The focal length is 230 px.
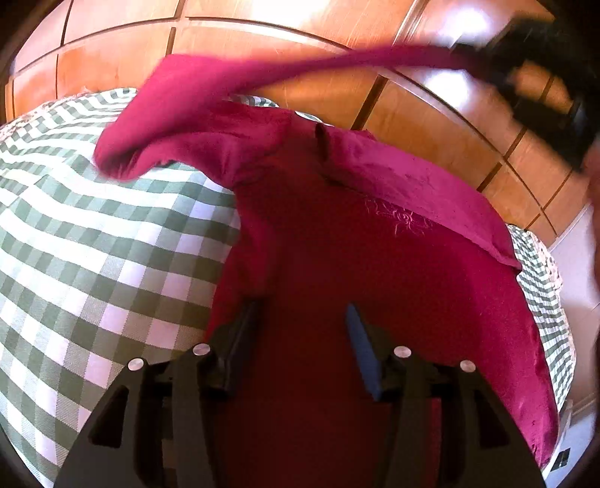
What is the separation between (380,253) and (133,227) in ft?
0.56

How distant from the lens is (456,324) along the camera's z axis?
0.470ft

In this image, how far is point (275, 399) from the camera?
89 mm

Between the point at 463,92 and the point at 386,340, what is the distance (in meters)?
0.56

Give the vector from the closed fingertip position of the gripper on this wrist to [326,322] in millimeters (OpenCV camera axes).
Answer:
(14, 2, -12)

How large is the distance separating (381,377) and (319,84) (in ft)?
1.56

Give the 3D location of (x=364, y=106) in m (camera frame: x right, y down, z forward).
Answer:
(0.131, -0.300, 0.396)

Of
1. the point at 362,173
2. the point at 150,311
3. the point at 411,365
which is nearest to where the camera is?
the point at 411,365

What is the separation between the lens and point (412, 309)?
14.0cm

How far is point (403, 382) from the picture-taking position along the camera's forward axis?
0.203 ft

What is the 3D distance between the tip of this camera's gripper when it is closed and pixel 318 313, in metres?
0.01

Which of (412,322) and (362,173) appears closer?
(412,322)

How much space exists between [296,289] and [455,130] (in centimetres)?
55.0

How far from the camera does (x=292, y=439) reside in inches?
3.07

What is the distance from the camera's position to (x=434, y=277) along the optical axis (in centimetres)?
16.7

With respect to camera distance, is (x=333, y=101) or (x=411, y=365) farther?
(x=333, y=101)

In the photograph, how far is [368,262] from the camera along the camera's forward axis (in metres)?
0.15

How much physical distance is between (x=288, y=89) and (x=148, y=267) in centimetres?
42.6

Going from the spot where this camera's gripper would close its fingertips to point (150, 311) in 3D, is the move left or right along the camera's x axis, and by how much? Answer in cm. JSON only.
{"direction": "left", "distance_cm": 7.4}

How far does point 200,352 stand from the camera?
0.07 metres

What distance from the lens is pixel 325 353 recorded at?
10.7cm

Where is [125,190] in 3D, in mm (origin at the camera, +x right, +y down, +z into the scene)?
(-132, -47, 133)

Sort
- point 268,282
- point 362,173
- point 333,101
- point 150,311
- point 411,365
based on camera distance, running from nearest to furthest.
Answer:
point 411,365
point 150,311
point 268,282
point 362,173
point 333,101

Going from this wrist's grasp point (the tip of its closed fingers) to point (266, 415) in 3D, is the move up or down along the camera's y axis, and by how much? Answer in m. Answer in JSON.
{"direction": "down", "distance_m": 0.036}

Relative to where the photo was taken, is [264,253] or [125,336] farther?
[264,253]

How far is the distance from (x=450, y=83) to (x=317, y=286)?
0.53 meters

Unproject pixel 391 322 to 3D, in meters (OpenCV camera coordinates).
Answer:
(0.056, 0.043, 0.130)
